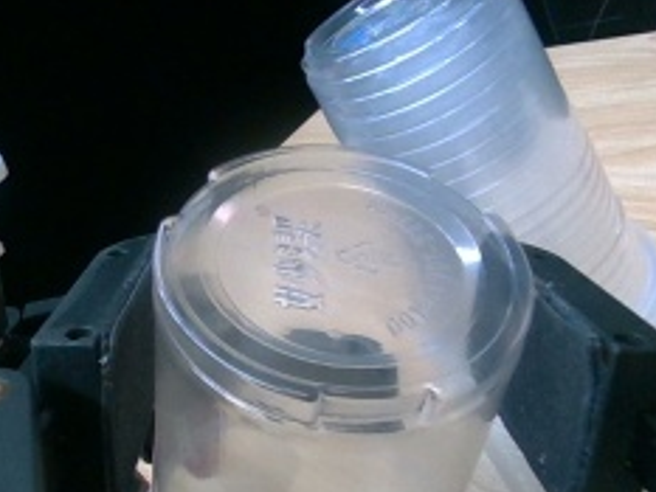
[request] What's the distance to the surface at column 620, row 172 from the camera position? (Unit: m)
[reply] 0.356 m.
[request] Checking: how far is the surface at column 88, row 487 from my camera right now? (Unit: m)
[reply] 0.070 m.
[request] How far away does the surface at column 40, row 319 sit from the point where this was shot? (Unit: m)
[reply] 0.162 m.
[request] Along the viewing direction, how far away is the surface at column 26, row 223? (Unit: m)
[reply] 1.002 m.
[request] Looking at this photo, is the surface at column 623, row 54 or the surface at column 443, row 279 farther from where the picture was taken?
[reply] The surface at column 623, row 54.
